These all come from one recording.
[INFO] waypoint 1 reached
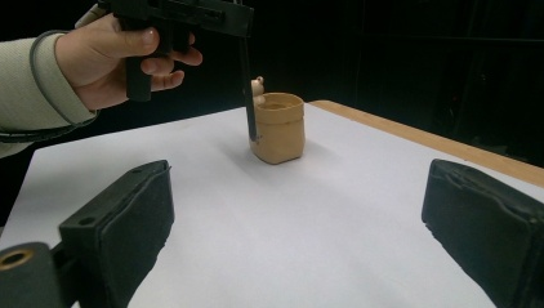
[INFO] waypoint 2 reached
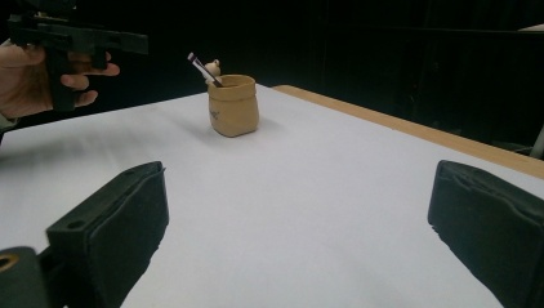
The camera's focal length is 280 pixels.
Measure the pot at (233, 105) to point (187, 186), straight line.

14.4 cm

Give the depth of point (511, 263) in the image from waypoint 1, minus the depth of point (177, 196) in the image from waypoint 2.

-23.5 cm

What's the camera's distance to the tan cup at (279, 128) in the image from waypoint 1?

35.1 cm

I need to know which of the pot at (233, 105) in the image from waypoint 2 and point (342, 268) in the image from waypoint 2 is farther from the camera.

the pot at (233, 105) in the image from waypoint 2

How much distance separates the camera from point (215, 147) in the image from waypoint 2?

39.8 cm

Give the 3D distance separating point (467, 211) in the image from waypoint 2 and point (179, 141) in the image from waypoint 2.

39.8 cm

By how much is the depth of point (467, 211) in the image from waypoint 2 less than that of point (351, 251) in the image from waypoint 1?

16.2 cm

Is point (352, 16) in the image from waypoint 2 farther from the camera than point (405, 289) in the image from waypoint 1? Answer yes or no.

yes

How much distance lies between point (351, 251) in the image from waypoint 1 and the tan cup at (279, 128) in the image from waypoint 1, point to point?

17.4 cm

